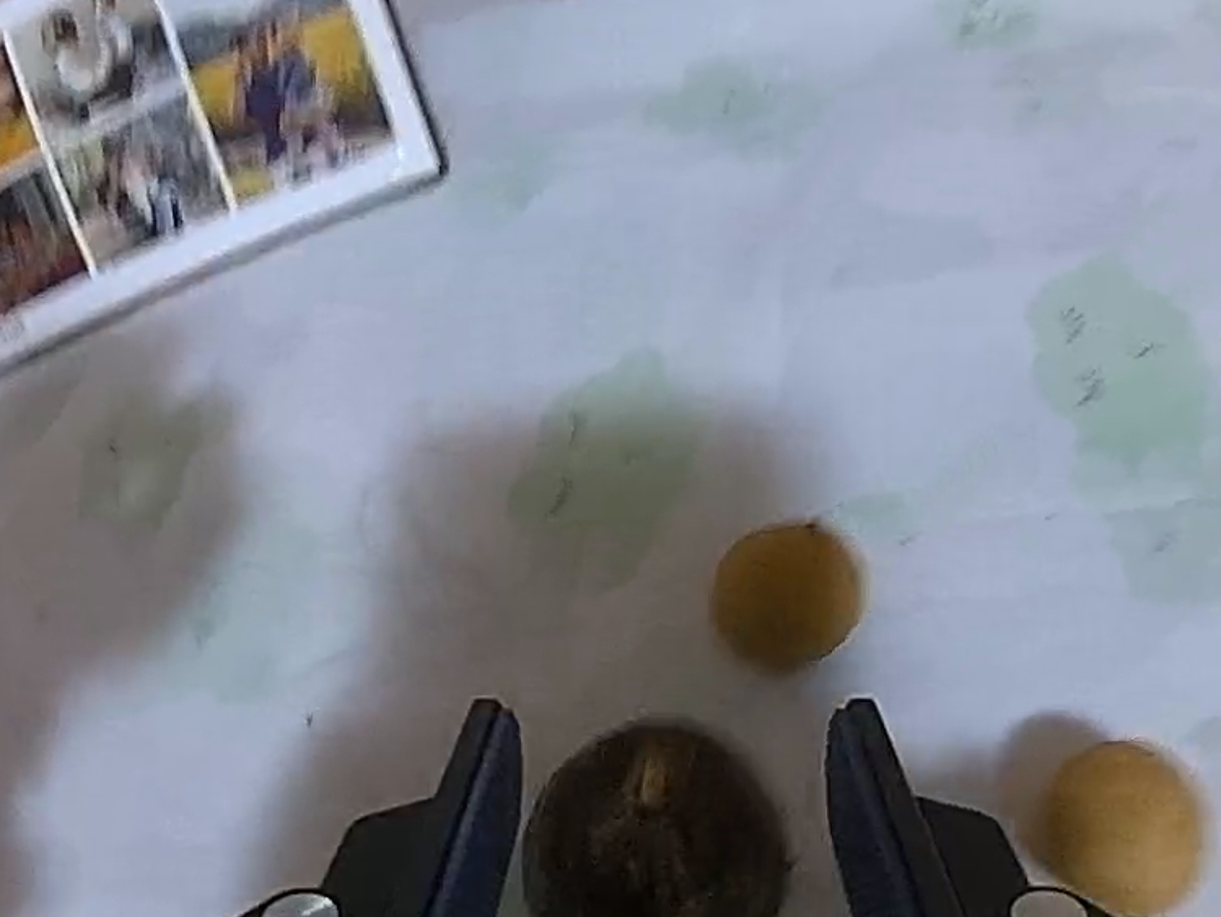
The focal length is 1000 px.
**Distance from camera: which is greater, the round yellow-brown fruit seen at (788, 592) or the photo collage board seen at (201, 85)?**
the photo collage board

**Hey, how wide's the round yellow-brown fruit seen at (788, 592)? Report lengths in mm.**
27 mm

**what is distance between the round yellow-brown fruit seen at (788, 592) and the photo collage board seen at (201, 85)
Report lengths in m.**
0.299 m

